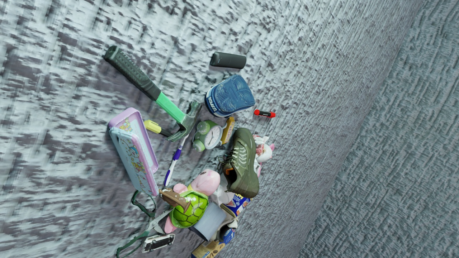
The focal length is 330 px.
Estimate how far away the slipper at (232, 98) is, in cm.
93.1
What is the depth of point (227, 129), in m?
1.065
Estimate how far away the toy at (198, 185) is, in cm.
102.8
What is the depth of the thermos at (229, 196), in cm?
117.5
